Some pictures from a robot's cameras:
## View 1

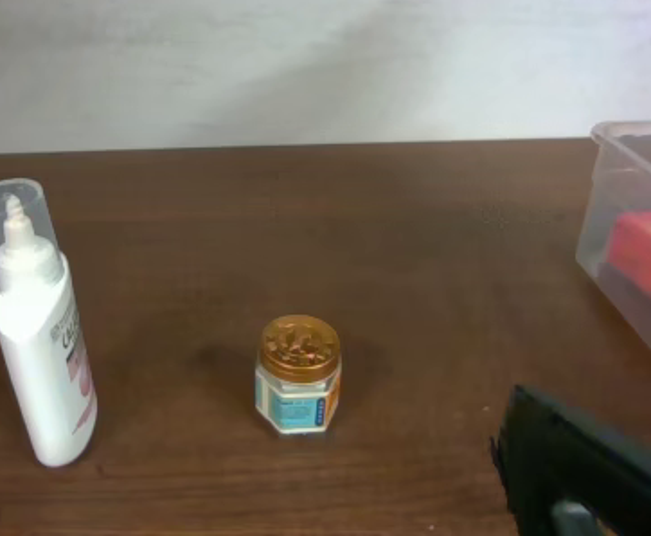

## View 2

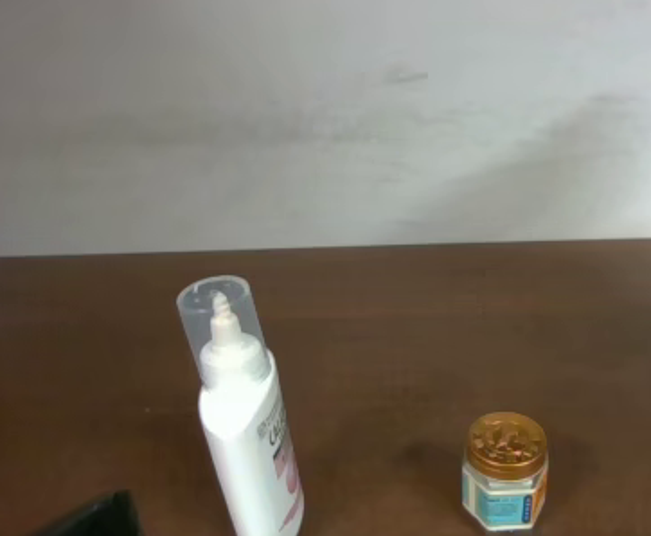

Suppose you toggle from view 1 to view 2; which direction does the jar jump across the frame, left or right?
right
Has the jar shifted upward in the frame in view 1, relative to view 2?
yes
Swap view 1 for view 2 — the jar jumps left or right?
right
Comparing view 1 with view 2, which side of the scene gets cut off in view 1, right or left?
left
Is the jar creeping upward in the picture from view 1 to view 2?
no
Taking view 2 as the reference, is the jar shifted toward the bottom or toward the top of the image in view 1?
toward the top
